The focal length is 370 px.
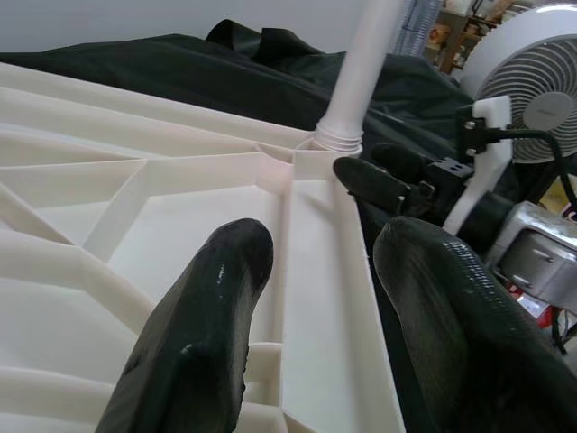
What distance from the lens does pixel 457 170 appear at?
0.922ft

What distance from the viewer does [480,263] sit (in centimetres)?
7.0

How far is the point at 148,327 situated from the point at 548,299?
11.51 inches

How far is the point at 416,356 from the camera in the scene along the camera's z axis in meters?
0.076

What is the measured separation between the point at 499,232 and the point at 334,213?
126mm

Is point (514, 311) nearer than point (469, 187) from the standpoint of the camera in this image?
Yes

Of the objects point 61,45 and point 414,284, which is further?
point 61,45

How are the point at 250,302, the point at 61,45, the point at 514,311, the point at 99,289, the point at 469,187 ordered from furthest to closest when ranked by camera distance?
the point at 61,45 → the point at 469,187 → the point at 99,289 → the point at 250,302 → the point at 514,311

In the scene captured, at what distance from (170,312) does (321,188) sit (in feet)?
0.907

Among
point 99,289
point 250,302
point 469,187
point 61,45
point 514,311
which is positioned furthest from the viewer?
point 61,45

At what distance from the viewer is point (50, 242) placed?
0.183m

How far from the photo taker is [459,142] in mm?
268

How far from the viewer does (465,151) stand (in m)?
0.267

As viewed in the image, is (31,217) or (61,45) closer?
(31,217)

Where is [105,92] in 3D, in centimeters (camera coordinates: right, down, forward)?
(-15.7, -10.5, 30.6)

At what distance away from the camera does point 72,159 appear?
257 millimetres

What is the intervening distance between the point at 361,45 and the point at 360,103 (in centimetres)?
4.9

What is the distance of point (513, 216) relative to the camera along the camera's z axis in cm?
27.1

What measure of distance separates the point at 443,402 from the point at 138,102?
1.038 ft

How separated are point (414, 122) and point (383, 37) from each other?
0.912 feet

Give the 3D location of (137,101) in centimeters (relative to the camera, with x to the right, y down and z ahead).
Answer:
(-13.0, -9.8, 30.8)

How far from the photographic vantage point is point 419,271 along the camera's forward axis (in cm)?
7.5

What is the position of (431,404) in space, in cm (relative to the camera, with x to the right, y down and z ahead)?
(2.7, 3.6, 7.0)
